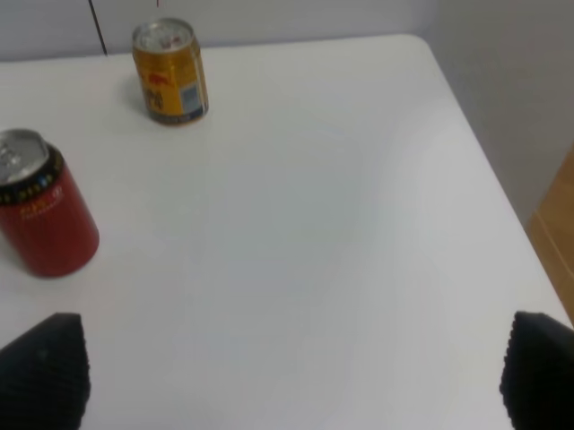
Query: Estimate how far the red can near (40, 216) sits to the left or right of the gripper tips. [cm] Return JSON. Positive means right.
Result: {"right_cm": -17.0}
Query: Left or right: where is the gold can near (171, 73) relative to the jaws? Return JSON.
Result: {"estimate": "left"}
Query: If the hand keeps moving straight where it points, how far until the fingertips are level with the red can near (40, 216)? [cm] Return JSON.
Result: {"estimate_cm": 26.6}
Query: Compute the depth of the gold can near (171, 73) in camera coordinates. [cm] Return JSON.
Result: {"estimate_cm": 51.7}
